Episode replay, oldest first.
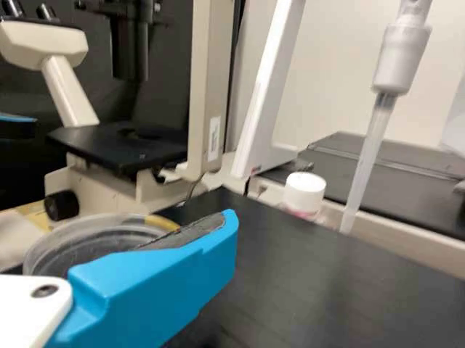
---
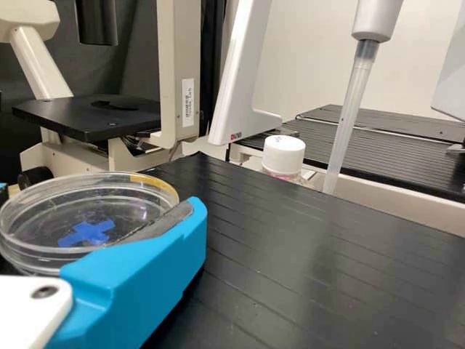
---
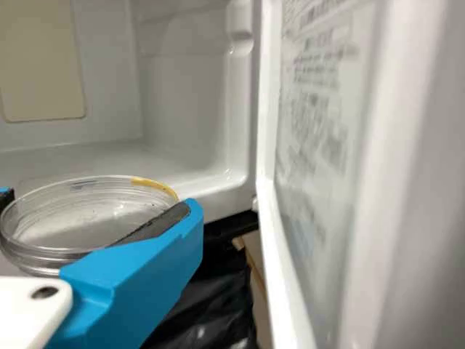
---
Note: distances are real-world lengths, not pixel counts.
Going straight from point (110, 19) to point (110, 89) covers 9.0 cm.
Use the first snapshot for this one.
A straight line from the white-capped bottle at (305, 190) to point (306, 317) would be 15.4 cm long.
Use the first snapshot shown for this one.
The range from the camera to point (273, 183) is 43.7 cm.
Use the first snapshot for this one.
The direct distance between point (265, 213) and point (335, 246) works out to 7.5 cm.
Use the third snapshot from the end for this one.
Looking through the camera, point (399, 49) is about 28.1 cm away.
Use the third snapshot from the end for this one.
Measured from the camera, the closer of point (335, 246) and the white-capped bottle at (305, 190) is point (335, 246).
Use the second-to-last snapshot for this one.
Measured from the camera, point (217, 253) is 18.5 cm away.
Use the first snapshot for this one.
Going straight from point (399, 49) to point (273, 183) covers 21.5 cm.
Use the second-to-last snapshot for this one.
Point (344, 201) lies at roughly 26.4 cm from the camera.
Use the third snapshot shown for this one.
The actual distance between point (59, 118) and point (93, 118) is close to 4.2 cm.
